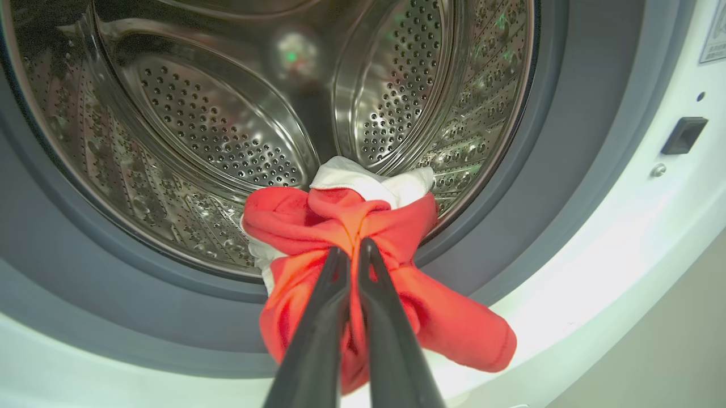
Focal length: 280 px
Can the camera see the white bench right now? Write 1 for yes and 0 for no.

0

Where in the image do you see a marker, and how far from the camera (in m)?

I can't tell, because I don't see any marker.

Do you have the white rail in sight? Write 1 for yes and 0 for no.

0

